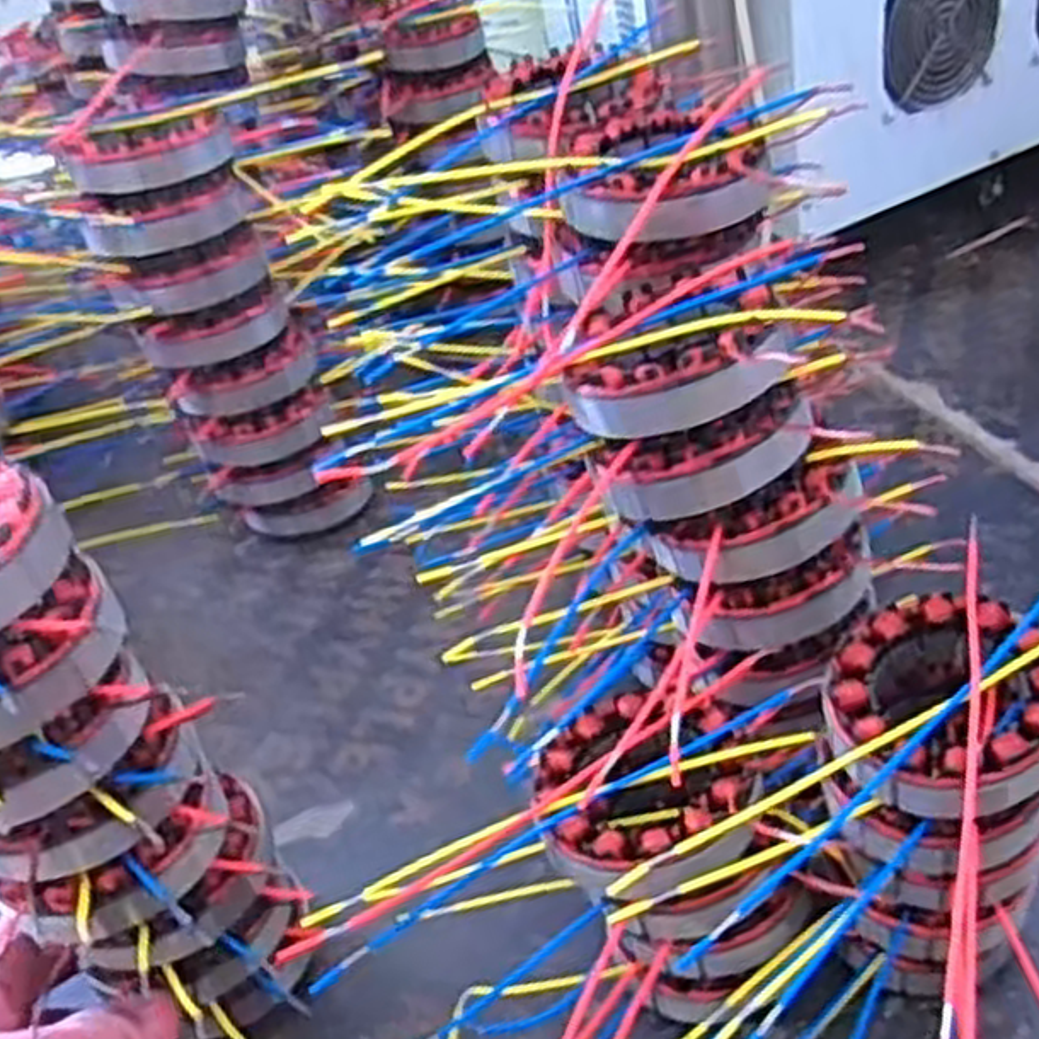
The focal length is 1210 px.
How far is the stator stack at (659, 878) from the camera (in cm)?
49.3
